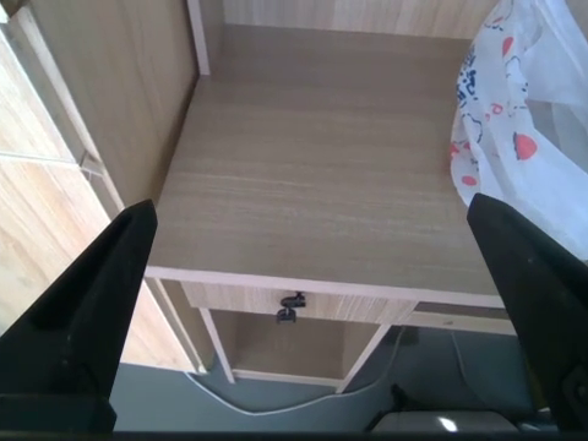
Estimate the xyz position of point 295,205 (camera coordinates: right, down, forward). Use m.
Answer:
(0.001, -0.016, 0.466)

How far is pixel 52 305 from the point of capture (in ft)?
0.27

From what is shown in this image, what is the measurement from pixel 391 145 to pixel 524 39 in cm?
23.5

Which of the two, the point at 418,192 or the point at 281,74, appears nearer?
the point at 418,192

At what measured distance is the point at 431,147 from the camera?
535 millimetres

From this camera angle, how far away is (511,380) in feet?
3.42

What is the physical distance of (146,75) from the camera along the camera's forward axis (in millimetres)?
437

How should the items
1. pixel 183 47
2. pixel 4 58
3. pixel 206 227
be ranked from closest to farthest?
pixel 4 58
pixel 206 227
pixel 183 47

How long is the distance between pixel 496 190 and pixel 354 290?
0.19 m

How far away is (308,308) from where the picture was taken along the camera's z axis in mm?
509

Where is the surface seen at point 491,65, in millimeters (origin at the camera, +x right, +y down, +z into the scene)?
(220, -173, 472)

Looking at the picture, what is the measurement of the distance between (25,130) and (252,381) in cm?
83.9

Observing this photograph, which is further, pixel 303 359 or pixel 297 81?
pixel 303 359

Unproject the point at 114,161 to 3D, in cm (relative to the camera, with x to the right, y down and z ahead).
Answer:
(-17.5, -5.7, 38.9)

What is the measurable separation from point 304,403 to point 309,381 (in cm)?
7.6

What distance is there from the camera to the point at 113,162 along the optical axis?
387 mm

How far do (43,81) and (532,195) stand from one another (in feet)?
1.46

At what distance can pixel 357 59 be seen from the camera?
0.64 m

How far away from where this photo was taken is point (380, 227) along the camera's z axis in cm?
45.6

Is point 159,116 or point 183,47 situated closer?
point 159,116

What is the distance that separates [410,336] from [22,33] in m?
1.06

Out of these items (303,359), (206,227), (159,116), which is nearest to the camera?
(206,227)

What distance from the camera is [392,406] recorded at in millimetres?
990
